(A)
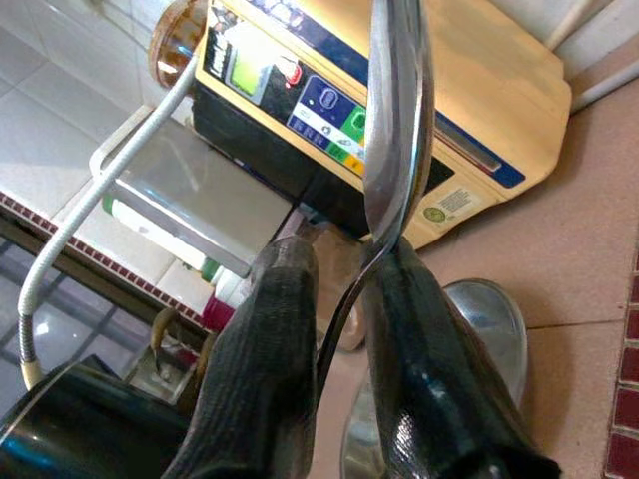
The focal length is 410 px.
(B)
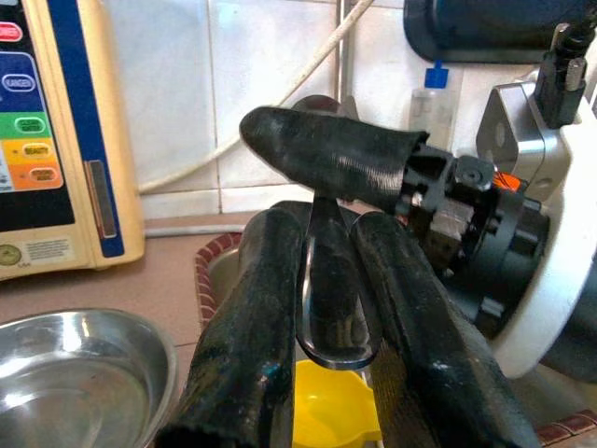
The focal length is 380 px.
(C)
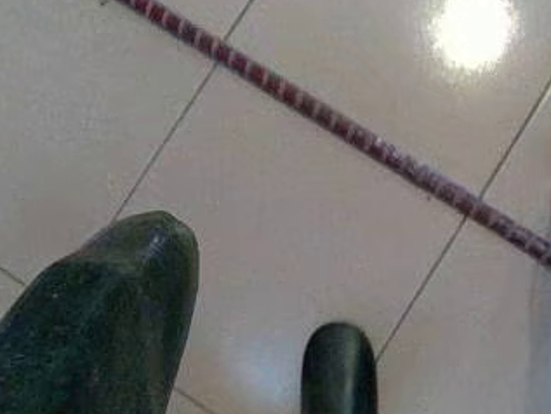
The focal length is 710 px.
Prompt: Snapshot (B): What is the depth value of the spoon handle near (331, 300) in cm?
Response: It's 8.5 centimeters away.

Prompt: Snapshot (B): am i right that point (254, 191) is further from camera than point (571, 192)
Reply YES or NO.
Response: YES

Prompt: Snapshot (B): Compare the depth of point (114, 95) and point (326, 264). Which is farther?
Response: Point (114, 95) is the more distant one.

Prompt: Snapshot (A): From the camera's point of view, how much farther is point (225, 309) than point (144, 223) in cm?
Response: Around 15.5 centimeters, I think.

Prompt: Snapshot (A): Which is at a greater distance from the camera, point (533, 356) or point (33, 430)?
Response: Point (33, 430) is further.

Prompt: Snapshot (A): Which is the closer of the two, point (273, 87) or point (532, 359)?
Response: Point (532, 359) is nearer.

